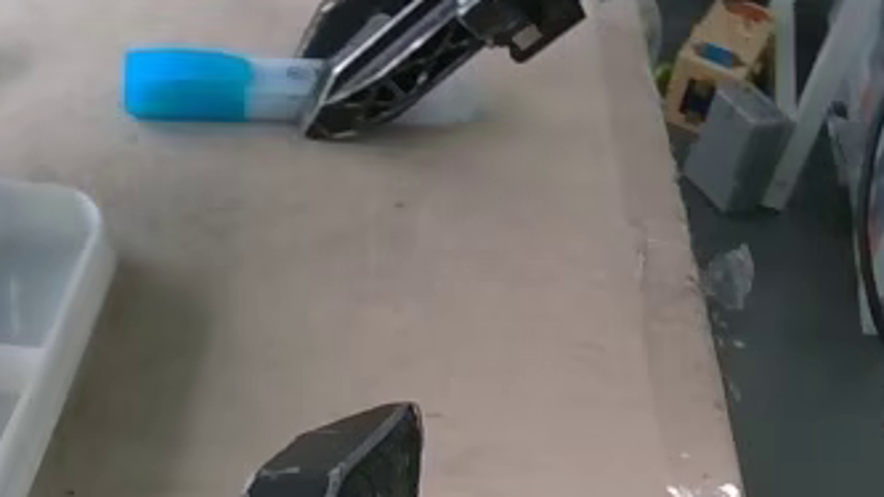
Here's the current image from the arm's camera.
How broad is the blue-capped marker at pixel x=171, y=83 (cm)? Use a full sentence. The width of the blue-capped marker at pixel x=171, y=83 is 2.2 centimeters.
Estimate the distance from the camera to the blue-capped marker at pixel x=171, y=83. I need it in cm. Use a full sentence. The z-distance from the camera to the blue-capped marker at pixel x=171, y=83 is 32.2 centimeters.
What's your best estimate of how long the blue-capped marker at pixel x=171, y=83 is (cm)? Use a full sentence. The overall length of the blue-capped marker at pixel x=171, y=83 works out to 5.8 centimeters.
